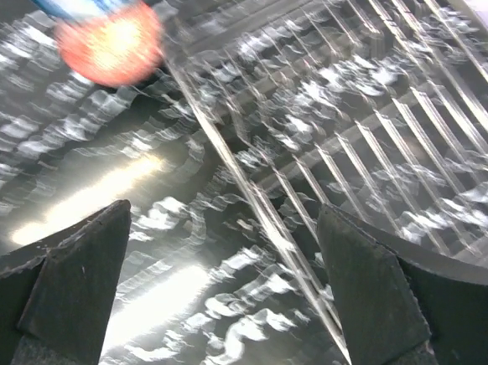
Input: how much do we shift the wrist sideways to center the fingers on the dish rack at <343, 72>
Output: 16 cm right.
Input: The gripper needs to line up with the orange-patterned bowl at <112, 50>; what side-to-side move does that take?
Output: 12 cm left.
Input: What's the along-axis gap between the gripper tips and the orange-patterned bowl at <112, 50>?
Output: 26 cm.
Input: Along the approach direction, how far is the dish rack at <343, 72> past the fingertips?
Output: 30 cm.
